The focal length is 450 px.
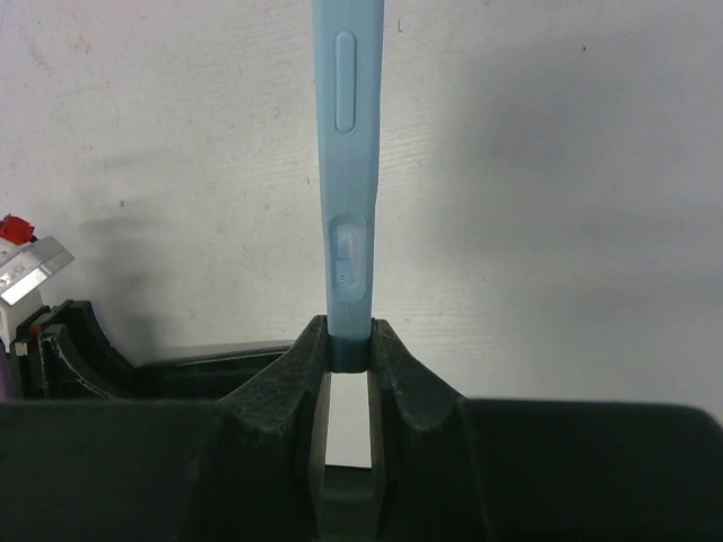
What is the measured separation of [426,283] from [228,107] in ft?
0.629

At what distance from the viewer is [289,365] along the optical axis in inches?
3.88

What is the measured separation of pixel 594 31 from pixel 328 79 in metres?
0.239

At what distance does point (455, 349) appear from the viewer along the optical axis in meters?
0.307

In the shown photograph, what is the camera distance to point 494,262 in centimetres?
29.1

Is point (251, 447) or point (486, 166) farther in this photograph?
point (486, 166)

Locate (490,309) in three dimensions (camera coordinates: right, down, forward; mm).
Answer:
(88, 27, 296)

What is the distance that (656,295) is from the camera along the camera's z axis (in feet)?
0.878

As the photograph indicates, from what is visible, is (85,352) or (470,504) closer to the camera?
(470,504)

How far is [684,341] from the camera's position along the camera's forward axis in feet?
0.878

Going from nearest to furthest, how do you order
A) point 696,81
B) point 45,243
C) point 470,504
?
point 470,504 < point 696,81 < point 45,243

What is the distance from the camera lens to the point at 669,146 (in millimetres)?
253

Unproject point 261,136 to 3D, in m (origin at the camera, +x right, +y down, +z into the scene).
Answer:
(-0.070, -0.096, 0.320)

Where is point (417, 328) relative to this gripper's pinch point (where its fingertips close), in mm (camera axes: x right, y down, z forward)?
(44, 22, 163)

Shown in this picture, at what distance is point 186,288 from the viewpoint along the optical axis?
0.359 meters

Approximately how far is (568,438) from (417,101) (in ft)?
0.930

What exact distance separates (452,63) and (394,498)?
0.902ft

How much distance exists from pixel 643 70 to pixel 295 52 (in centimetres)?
21.6

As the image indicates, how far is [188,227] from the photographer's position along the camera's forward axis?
0.349 meters

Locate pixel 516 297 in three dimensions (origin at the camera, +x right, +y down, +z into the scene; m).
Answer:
(0.103, 0.018, 0.291)

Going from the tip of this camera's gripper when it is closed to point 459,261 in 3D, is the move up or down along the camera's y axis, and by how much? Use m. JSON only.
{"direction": "up", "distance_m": 0.024}

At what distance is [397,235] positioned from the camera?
30.6 cm

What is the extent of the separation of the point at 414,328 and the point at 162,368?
8.45 inches

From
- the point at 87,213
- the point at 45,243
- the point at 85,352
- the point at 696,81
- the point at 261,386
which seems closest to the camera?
the point at 261,386

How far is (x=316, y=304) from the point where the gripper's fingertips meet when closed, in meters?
0.183

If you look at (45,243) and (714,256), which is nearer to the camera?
(714,256)

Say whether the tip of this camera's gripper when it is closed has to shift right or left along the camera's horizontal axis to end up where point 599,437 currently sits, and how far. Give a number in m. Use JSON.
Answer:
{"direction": "right", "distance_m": 0.021}
